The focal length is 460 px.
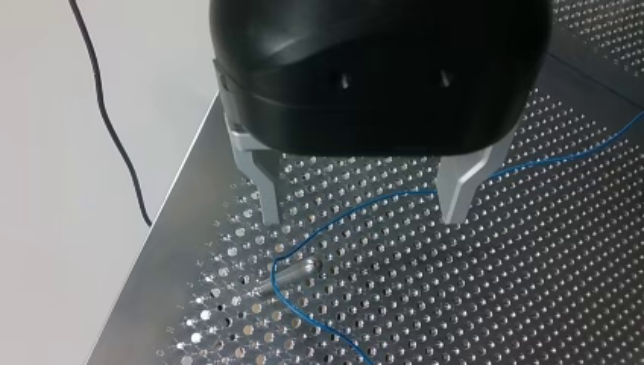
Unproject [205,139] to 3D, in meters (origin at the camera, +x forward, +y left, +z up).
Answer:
(0.449, 0.118, 0.056)

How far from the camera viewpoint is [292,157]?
0.475 m

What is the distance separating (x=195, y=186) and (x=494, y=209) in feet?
1.113

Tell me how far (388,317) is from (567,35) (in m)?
0.497

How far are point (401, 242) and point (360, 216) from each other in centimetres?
5.3

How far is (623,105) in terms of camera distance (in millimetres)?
669

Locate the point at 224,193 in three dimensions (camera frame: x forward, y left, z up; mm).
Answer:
(441, 99, 3)

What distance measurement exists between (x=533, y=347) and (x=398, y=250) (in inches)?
7.42

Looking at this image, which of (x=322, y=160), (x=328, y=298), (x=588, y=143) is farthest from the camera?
(x=588, y=143)

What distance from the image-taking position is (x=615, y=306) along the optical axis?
56.5 cm

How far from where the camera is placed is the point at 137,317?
0.390 metres

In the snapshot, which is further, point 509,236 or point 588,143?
point 588,143

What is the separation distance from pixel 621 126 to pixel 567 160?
0.128 metres

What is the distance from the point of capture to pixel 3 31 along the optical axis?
672 mm

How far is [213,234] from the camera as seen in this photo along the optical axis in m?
0.428

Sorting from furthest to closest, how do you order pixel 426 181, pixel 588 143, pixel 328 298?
1. pixel 588 143
2. pixel 426 181
3. pixel 328 298

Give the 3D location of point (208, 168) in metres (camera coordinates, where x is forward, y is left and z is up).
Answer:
(0.443, 0.114, 0.028)

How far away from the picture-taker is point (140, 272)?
0.399 metres

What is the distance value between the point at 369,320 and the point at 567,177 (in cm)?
33.3

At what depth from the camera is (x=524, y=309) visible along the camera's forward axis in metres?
0.518

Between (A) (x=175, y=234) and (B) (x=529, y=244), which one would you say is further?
(B) (x=529, y=244)

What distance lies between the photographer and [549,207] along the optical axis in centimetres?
57.0

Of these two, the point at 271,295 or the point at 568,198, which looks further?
the point at 568,198
